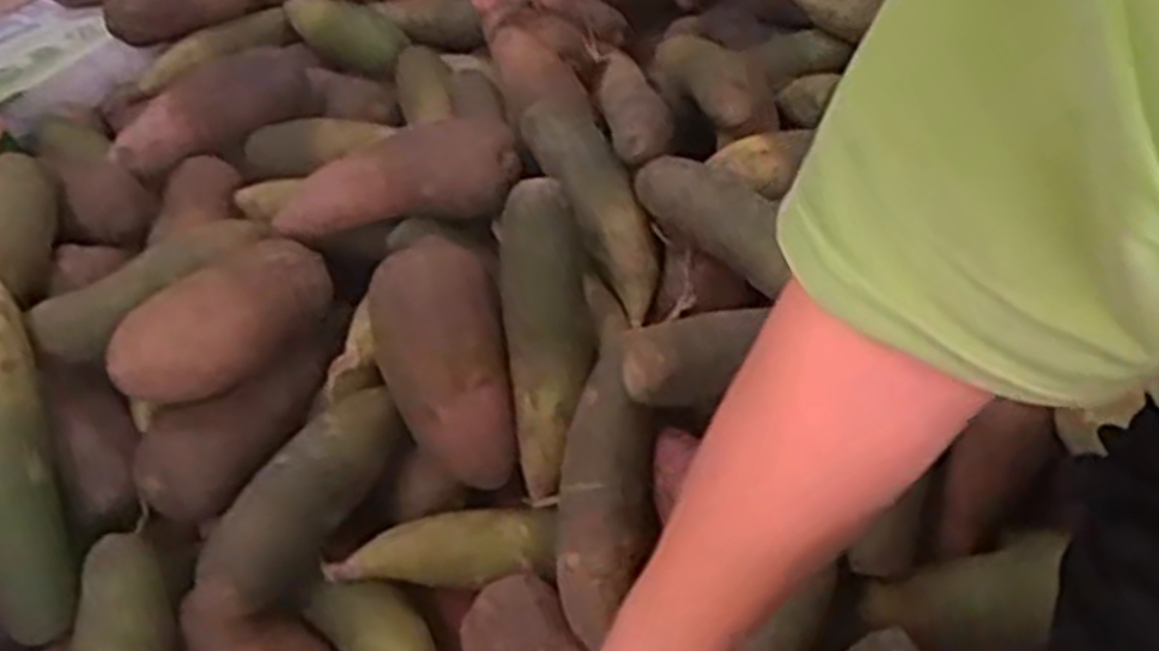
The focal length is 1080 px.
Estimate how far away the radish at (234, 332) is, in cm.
73.7
